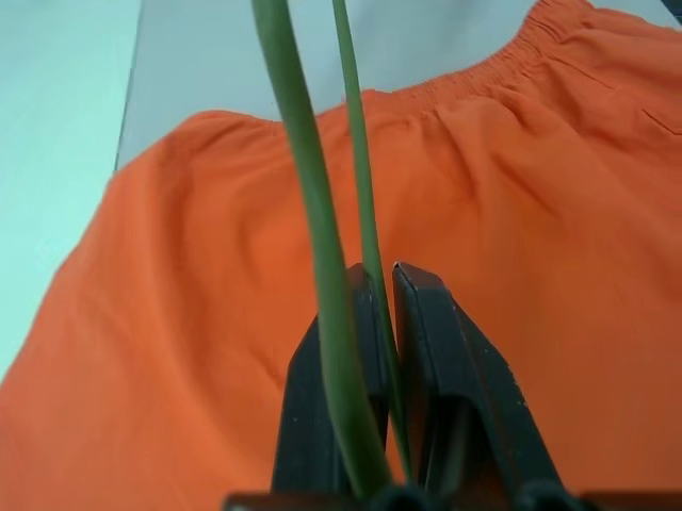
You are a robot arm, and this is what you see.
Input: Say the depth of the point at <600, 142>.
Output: 20.5 cm
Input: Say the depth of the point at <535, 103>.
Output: 21.6 cm
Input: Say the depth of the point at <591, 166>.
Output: 19.9 cm
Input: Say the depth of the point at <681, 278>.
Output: 17.1 cm
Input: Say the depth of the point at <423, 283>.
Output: 7.8 cm
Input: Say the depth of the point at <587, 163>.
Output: 20.0 cm
